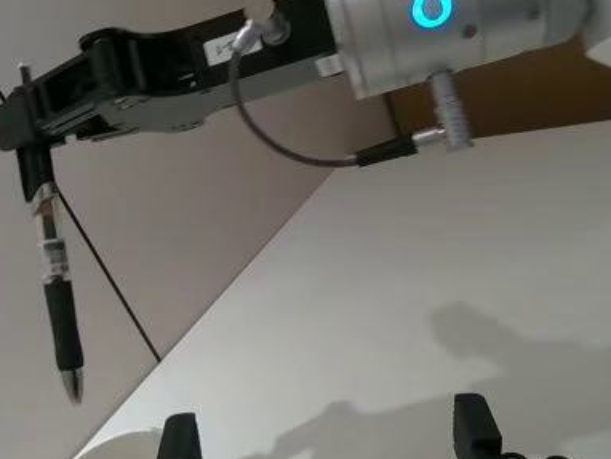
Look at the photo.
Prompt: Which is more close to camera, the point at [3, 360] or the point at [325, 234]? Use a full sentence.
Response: Between the point at [3, 360] and the point at [325, 234], the lens is nearest to the point at [3, 360].

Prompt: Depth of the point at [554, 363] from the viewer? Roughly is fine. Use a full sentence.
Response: From the viewpoint of this photo, the point at [554, 363] is 44cm away.

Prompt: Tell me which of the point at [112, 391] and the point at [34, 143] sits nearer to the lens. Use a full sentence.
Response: Checking the point at [112, 391] against the point at [34, 143], the one with less depth is the point at [34, 143].

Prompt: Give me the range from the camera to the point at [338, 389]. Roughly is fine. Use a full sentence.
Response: The z-distance from the camera to the point at [338, 389] is 48cm.

